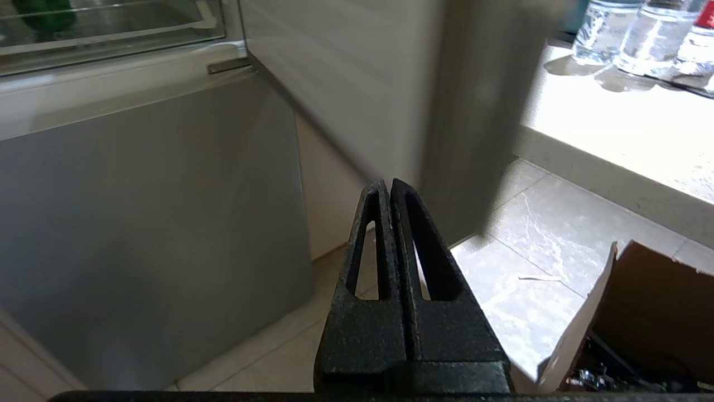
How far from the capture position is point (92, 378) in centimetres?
79.2

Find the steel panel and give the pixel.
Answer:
(139, 223)
